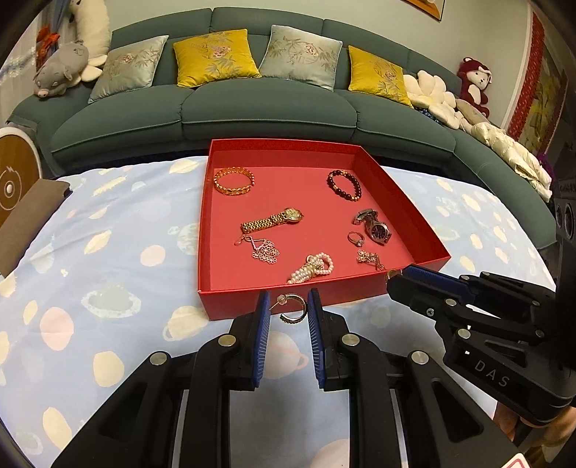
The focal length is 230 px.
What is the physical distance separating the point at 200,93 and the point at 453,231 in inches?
37.17

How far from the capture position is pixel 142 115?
2.113 ft

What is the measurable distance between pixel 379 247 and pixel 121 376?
0.975ft

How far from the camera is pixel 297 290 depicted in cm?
15.6

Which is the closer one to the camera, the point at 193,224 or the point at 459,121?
the point at 193,224

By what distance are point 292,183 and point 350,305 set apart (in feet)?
0.632

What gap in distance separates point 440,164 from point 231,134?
111.5 cm

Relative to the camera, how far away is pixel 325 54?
94.5 cm

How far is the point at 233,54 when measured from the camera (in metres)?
0.859

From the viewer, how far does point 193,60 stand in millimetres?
809

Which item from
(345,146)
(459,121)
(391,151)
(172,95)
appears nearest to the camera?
(345,146)

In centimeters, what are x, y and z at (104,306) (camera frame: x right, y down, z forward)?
(-17.4, 6.7, 15.5)

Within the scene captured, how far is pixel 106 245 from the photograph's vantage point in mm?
199

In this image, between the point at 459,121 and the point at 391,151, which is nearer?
the point at 391,151

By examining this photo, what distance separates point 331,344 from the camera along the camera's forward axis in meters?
0.079

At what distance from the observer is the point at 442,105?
116.7 centimetres

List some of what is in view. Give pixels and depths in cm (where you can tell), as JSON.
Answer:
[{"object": "ring", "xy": [356, 238]}, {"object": "hoop earring", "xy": [293, 308]}, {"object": "dark bead bracelet", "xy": [345, 185]}, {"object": "gold bangle", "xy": [234, 182]}, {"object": "green sofa", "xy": [267, 108], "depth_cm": 75.2}, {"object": "red tray", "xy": [400, 193], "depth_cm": 26.8}]

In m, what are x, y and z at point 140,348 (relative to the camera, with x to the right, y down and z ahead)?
(-0.121, 0.092, 0.140)
